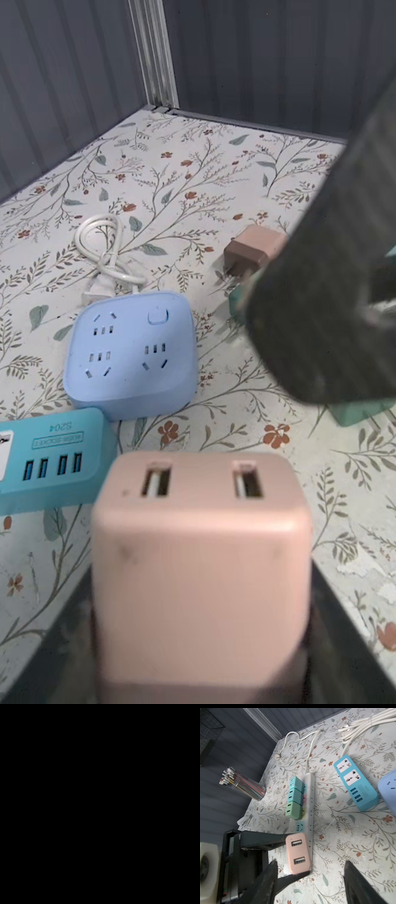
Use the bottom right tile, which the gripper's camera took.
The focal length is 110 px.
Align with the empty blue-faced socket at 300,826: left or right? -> left
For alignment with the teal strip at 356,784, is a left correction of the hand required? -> No
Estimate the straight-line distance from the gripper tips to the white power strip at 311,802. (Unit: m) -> 0.260
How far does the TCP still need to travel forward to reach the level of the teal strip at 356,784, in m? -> 0.196
